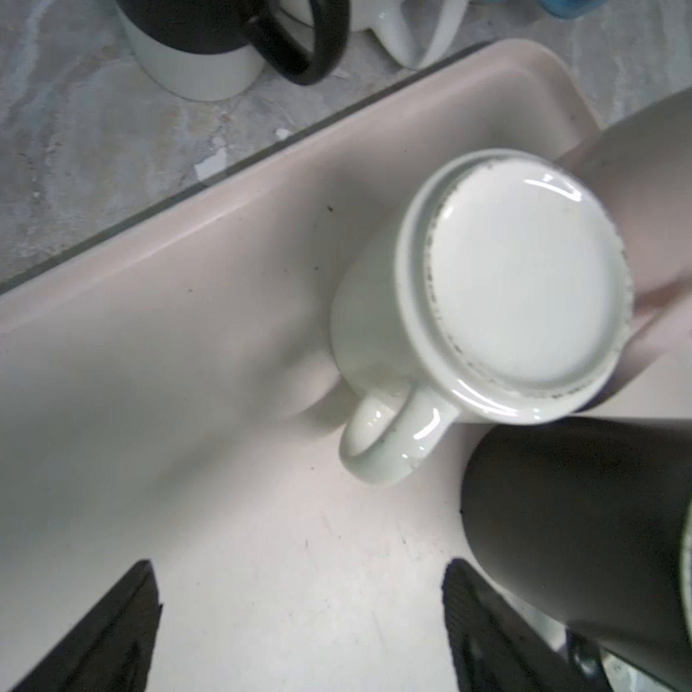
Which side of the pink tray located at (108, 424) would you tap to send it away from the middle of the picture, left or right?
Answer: Right
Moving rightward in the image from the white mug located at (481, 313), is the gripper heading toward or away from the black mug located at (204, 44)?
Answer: Away from
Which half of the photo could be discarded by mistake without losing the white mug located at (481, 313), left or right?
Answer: Left
